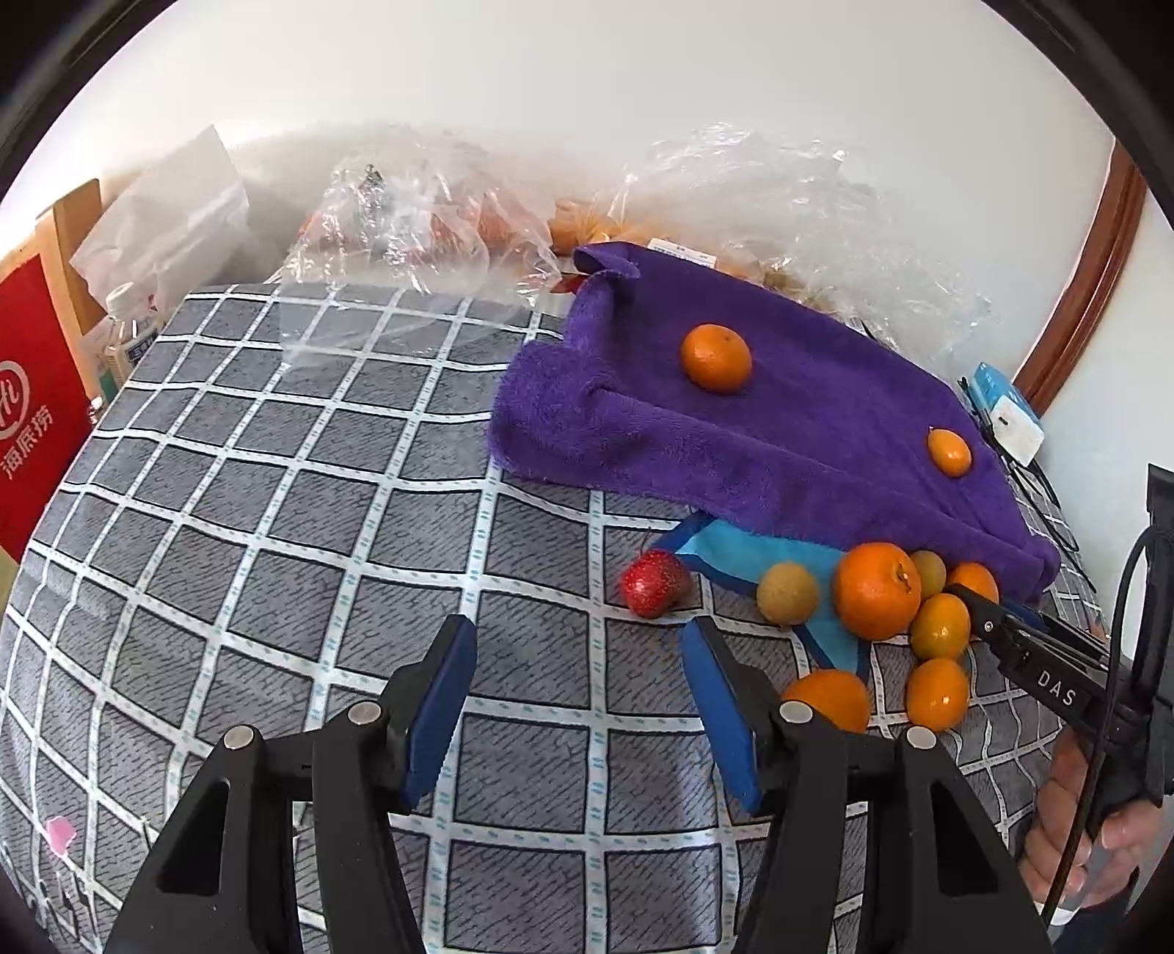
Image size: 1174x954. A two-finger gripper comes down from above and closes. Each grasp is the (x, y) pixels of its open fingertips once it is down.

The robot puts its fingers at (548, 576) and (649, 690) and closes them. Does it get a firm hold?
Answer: No

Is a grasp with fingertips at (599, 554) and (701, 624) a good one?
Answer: Yes

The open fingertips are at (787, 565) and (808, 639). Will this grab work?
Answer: Yes

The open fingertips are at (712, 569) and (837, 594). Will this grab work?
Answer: No

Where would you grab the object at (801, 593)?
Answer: [[774, 556], [790, 649]]

